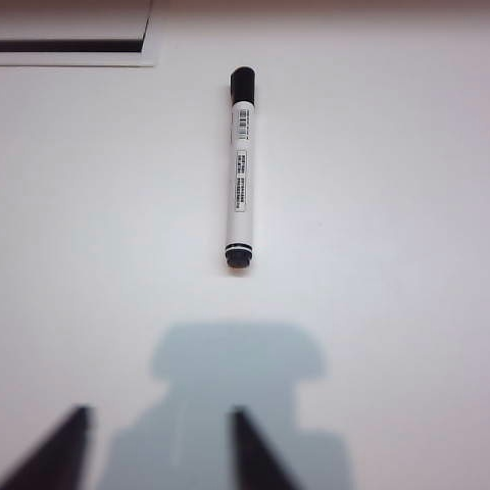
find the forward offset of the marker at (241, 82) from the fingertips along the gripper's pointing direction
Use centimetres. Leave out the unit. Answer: 26.0
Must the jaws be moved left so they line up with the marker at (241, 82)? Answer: no
